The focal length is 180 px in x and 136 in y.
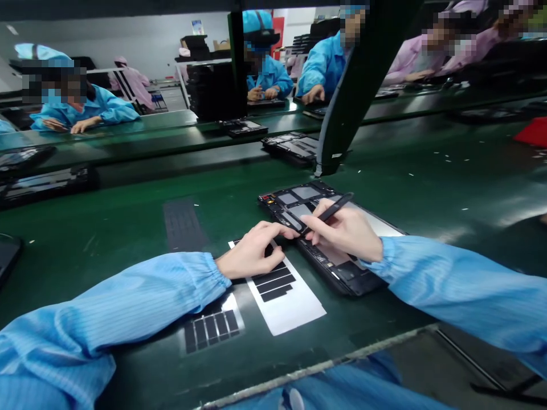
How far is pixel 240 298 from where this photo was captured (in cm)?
22.7

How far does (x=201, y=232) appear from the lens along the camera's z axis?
304 millimetres

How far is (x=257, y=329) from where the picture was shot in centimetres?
20.4

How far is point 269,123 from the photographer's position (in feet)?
3.509

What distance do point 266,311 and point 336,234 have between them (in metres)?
0.152

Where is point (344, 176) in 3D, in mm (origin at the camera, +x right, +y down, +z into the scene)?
(165, -92, 467)

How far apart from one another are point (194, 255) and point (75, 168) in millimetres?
571

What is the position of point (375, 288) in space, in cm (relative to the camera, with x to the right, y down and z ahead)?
(11.7, 13.0, 23.5)

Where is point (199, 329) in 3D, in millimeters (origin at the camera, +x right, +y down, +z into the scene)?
(-87, 195, 196)

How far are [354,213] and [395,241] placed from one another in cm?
6.4

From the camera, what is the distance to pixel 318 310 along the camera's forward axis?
22.7cm

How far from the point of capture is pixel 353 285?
0.768ft

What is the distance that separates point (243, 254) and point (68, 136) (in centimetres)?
123.2

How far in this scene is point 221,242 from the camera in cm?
28.9

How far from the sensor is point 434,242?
0.236m

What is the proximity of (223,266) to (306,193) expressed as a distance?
24.0 centimetres

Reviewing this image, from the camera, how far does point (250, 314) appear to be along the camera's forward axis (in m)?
0.215

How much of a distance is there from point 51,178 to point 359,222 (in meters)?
0.732
